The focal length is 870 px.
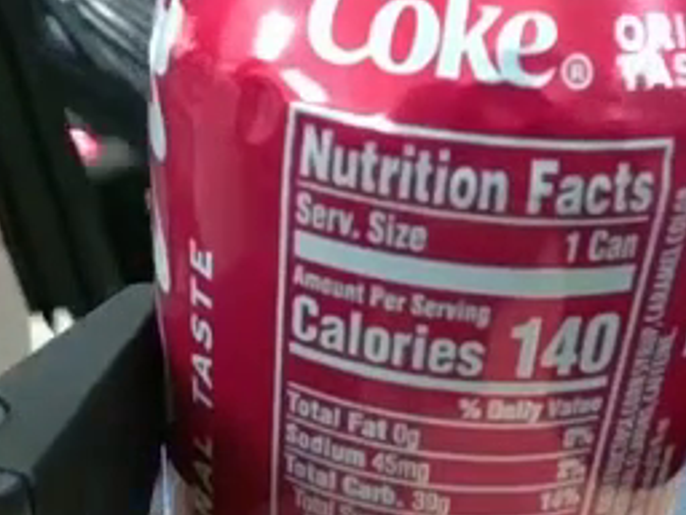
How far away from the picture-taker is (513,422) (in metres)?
0.078

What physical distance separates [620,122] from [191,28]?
1.48 inches

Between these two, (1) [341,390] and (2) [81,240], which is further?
(2) [81,240]

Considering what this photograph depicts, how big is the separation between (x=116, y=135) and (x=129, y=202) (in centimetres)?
3.6

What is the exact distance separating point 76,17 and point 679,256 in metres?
0.329

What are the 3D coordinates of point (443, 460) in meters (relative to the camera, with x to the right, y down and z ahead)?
(0.009, 0.018, 0.080)

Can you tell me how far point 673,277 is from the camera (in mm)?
75

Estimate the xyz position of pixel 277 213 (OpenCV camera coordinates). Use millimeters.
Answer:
(-6, -4, 74)

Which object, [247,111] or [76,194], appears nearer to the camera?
[247,111]

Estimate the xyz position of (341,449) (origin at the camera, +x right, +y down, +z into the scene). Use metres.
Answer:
(0.000, 0.017, 0.081)

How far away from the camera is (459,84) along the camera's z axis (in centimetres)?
6.6

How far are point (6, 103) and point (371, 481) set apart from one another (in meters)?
0.316

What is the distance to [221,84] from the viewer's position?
0.238 ft

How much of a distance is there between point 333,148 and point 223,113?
0.011m

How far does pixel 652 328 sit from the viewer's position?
3.06 inches

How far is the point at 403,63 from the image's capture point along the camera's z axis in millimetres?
67

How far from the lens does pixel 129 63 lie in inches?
14.32

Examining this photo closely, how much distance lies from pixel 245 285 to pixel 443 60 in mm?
28

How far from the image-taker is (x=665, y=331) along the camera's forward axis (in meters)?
0.079

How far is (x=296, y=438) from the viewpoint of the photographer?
8.2 centimetres

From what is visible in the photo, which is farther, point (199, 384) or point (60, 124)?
point (60, 124)
